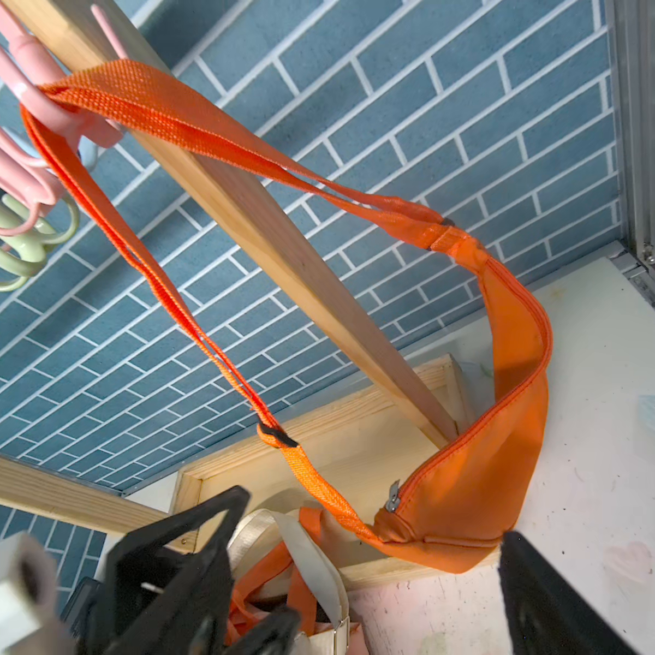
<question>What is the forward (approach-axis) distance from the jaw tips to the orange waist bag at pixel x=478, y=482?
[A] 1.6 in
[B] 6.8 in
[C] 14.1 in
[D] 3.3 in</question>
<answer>B</answer>
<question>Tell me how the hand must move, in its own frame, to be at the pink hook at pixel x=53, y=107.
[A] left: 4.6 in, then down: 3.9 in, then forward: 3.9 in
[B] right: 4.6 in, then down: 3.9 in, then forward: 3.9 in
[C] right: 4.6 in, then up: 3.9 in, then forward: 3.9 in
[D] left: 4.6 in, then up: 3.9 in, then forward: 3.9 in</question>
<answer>D</answer>
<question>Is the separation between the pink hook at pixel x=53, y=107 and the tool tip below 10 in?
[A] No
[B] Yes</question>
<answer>B</answer>
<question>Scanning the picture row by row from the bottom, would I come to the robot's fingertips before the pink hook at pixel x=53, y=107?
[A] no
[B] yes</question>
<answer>B</answer>
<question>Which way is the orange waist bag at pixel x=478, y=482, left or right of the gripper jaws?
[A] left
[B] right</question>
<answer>B</answer>
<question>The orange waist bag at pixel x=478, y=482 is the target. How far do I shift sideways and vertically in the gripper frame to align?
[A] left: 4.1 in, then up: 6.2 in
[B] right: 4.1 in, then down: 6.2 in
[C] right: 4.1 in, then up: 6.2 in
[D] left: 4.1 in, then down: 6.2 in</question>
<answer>B</answer>
